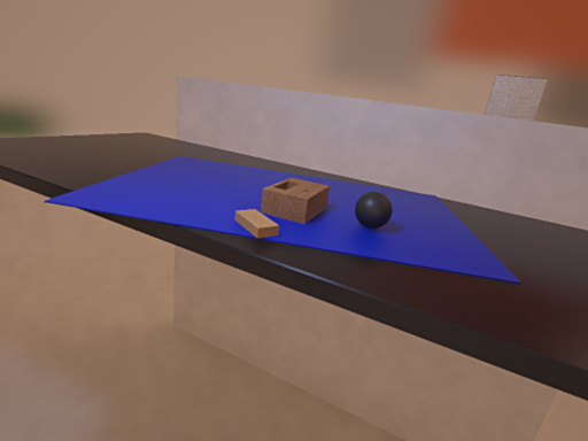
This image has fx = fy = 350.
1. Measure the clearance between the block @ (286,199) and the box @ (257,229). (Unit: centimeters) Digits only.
3.1
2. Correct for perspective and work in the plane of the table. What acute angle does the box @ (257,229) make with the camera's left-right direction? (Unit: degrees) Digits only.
56
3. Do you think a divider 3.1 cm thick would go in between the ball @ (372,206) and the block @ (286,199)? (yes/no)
Yes.
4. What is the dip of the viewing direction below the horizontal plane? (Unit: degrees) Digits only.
20
